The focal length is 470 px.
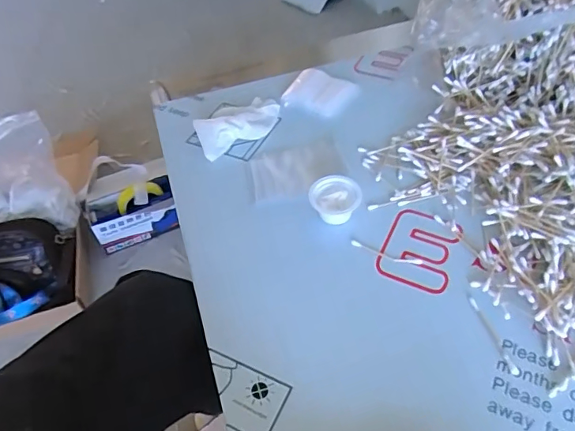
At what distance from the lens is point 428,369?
1.315 ft

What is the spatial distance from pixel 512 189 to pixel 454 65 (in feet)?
0.596

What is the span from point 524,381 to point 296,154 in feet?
1.097

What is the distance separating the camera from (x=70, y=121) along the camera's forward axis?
4.754 feet

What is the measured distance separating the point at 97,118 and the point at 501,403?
1.334 metres

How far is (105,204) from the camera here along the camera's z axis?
1.047 meters

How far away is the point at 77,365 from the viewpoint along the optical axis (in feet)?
1.261

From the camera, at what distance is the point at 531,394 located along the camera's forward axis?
0.380m

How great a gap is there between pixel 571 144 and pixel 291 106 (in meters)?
0.329

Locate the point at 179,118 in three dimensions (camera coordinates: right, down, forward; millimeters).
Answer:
(-146, -132, 638)

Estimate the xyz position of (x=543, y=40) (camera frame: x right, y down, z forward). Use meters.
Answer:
(0.277, -0.189, 0.512)

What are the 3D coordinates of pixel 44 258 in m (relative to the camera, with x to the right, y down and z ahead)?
(-0.481, 0.085, 0.937)

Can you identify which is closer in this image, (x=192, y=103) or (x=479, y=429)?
(x=479, y=429)

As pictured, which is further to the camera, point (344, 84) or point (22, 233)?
point (22, 233)

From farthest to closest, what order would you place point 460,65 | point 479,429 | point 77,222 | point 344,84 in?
point 77,222, point 344,84, point 460,65, point 479,429

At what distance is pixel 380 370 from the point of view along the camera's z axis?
0.408 metres

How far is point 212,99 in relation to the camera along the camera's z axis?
2.145ft

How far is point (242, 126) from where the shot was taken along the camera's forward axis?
581 mm

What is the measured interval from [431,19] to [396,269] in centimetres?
30.4

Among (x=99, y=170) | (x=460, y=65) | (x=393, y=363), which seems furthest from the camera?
(x=99, y=170)

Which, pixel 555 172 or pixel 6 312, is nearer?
pixel 555 172

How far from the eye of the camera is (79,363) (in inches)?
15.16

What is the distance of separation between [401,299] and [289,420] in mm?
151
